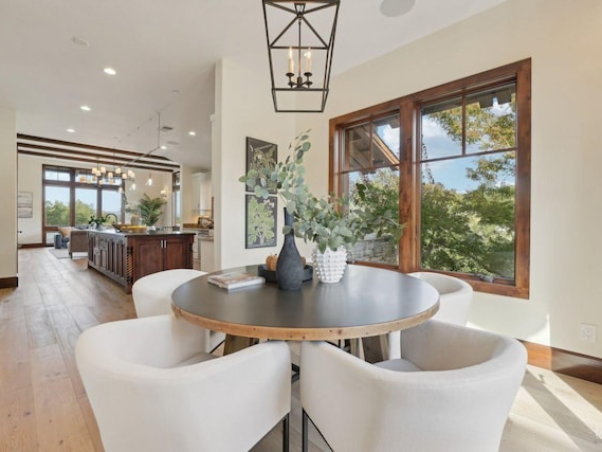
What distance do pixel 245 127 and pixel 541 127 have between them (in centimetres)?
280

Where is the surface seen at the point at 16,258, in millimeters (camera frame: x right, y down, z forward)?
(-4599, 532, 4728)

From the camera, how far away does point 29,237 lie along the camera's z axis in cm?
1054

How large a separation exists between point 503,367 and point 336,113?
3.43m

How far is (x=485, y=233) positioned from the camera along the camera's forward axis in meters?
2.64

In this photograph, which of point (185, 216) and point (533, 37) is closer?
point (533, 37)

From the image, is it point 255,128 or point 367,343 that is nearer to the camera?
point 367,343

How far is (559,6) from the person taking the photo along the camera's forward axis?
219cm

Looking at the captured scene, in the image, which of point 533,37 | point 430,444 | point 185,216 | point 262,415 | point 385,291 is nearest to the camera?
point 430,444

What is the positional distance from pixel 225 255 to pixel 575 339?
3.08 m

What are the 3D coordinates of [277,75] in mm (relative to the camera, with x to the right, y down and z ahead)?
(-293, -1881, 3687)

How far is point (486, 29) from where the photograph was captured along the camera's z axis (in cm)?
254

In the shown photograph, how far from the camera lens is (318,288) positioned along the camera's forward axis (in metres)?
1.47

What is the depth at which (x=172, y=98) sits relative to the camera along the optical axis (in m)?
4.38

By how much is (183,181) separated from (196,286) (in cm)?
921

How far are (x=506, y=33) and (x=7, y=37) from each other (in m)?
4.62

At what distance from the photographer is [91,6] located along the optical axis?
2.47 meters

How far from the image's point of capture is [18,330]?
2902mm

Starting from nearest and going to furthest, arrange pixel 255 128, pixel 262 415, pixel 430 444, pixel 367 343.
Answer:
pixel 430 444, pixel 262 415, pixel 367 343, pixel 255 128

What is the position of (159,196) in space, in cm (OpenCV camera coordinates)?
(-603, -125, 1247)

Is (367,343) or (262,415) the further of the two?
(367,343)

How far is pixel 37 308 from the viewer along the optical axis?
3614 millimetres

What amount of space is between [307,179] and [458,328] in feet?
9.90
